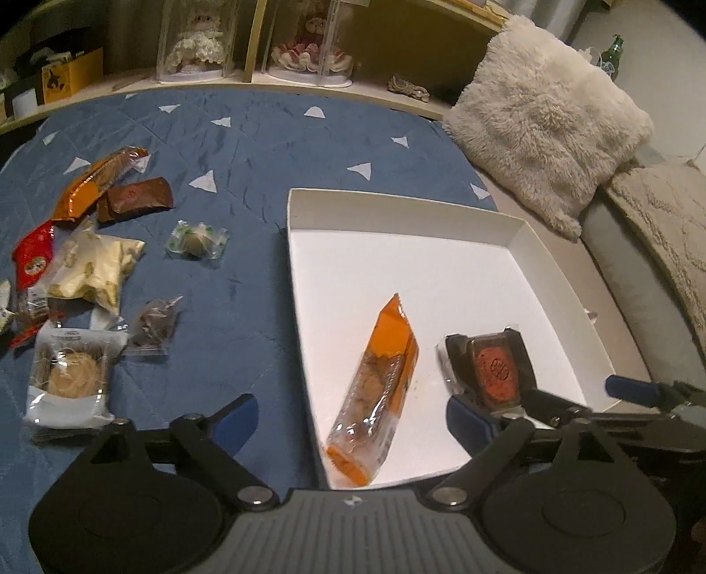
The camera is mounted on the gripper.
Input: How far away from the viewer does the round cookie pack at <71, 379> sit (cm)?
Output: about 16.5 cm
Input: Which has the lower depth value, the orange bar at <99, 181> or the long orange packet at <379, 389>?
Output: the long orange packet
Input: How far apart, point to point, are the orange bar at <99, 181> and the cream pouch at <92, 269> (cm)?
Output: about 13.4 cm
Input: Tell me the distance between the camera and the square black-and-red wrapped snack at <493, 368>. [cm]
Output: about 25.7 cm
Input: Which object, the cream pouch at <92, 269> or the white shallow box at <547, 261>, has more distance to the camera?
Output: the white shallow box
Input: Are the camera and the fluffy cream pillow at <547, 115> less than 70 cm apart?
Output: yes
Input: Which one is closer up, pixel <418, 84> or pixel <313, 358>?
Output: pixel <313, 358>
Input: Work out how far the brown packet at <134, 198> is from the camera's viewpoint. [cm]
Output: about 27.7 cm
